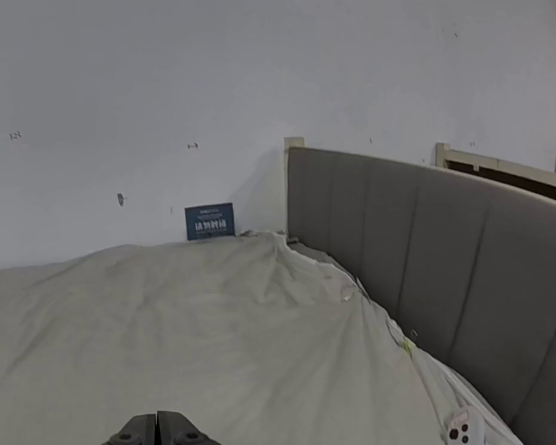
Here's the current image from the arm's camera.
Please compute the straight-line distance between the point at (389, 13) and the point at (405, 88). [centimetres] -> My estimate is 33.5 cm.
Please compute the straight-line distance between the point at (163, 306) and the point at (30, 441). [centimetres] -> My estimate is 41.5 cm.
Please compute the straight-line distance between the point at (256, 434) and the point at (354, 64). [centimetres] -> My estimate is 133.6 cm.
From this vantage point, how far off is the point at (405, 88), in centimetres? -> The depth is 142.7 cm.
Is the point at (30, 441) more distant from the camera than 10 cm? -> yes
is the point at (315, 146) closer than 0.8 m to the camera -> no
